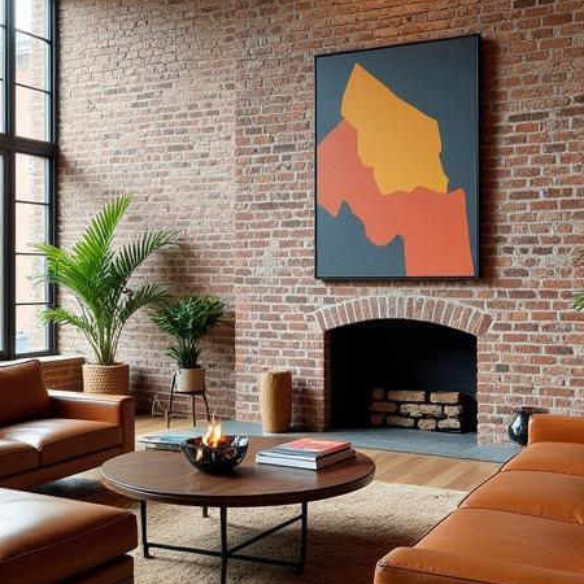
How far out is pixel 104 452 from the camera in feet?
16.3

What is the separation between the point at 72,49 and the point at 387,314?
3821 mm

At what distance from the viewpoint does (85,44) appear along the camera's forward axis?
8047 mm

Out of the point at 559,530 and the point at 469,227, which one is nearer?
the point at 559,530

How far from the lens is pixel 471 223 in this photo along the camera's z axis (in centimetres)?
609

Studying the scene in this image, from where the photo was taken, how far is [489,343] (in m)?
6.12

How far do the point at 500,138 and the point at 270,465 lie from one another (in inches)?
122

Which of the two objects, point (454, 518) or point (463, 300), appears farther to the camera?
point (463, 300)

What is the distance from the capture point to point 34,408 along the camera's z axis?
513cm

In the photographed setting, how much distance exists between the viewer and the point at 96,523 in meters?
2.92

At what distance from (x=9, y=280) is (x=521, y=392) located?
13.6 ft

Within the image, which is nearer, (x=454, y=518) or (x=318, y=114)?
(x=454, y=518)

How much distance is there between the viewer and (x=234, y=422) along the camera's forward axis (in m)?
7.04

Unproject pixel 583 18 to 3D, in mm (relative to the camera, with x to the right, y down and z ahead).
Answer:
(1743, -1647, 5783)

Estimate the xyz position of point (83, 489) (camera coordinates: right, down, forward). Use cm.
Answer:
(-112, 106, 501)

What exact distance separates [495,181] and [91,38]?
389 centimetres

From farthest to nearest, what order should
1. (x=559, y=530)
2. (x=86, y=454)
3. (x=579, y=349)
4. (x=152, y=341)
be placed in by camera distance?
1. (x=152, y=341)
2. (x=579, y=349)
3. (x=86, y=454)
4. (x=559, y=530)

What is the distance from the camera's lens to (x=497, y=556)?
8.55ft

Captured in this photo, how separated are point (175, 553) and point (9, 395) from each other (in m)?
1.56

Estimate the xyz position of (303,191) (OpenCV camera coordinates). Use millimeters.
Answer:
(70, -710, 6648)

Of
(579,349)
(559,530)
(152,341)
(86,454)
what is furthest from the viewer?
(152,341)

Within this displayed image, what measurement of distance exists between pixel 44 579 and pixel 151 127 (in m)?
5.59

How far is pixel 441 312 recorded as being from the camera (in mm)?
6255
